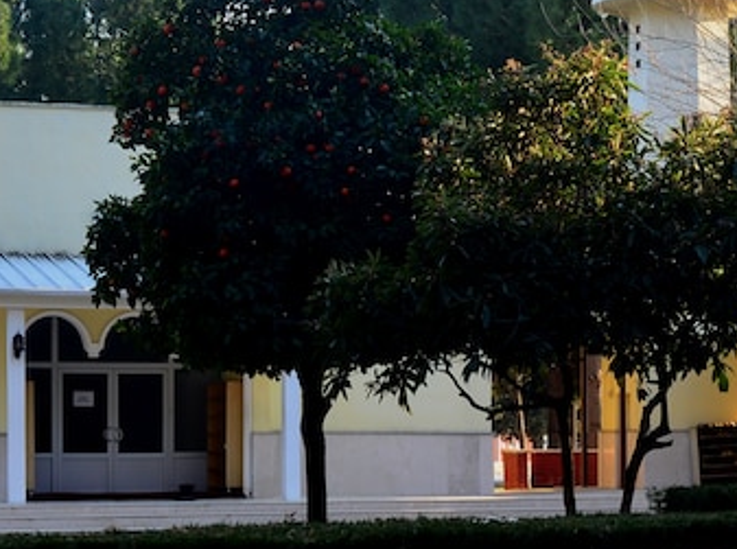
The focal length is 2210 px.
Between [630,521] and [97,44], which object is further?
[97,44]

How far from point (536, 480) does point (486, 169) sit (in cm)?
2080

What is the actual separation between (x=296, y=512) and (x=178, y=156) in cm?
1021

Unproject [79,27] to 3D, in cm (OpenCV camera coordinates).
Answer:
(-677, -581, 5225)

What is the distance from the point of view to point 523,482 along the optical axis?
34.7m

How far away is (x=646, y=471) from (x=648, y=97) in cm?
587

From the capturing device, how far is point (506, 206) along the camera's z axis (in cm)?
1386

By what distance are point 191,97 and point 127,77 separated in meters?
0.79

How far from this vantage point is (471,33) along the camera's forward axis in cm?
4561

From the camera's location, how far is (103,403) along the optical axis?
31861mm

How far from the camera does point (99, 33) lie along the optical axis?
52.9m

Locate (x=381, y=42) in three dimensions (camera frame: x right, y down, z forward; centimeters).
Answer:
(11, -189, 1797)

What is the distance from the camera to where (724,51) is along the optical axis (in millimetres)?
31436

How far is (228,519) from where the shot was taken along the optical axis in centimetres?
2447

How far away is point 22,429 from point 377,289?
15.4m

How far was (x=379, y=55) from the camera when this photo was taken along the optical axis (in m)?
17.8

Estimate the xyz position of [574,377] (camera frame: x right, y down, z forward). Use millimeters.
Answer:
(1440, 722, 15435)

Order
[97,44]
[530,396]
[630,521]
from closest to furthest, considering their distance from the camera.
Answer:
[630,521] → [530,396] → [97,44]

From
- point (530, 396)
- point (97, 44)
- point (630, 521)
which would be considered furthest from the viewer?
point (97, 44)

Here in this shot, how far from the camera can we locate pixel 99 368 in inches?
1247

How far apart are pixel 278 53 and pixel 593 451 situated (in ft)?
57.4
